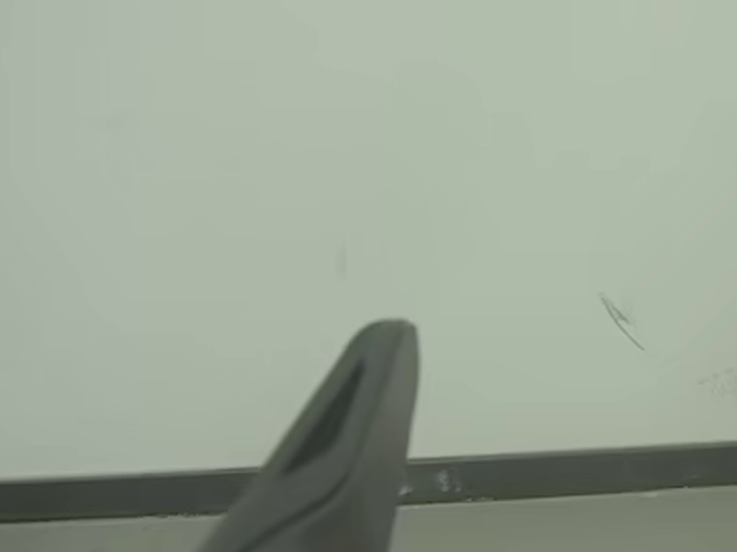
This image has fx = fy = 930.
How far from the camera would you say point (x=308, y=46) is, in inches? 24.7
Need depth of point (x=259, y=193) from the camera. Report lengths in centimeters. 69.5
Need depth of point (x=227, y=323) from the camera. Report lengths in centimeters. 76.1
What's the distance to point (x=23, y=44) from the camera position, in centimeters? 67.0
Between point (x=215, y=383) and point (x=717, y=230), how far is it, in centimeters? 41.3
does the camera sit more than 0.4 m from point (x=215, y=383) Yes
